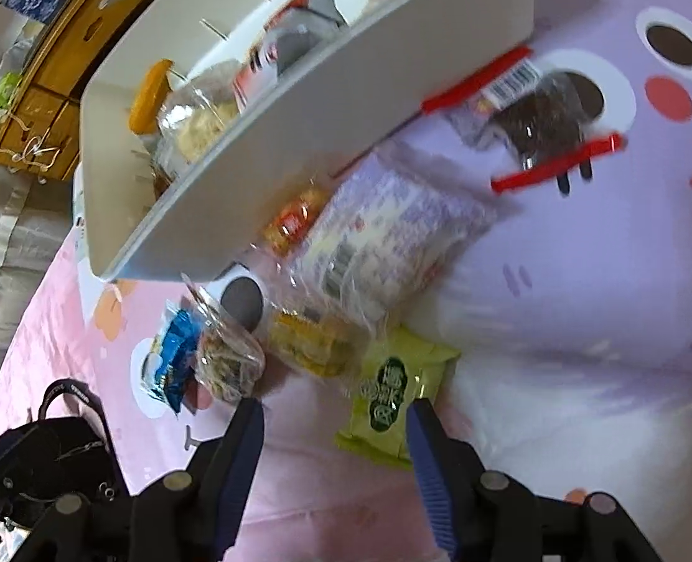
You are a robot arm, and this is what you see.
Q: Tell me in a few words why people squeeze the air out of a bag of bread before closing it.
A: To keep it fresh longer
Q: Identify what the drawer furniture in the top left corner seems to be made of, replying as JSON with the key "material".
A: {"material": "wood"}
Q: Find the depth of the point at <445, 536>. Answer in metres.
A: 0.067 m from the camera.
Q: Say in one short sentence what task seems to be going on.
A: A gripper seems to be sorting packaged snacks between the tabletop and a white bin.
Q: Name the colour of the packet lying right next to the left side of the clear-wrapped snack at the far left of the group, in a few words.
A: Blue
Q: What is the depth value of the green packet @ <392, 394>? Answer in metres.
A: The green packet @ <392, 394> sits about 0.181 m away.
Q: How much is the distance from the point at <427, 171> to the point at <434, 271>? Answer in metres.
A: approx 0.059 m
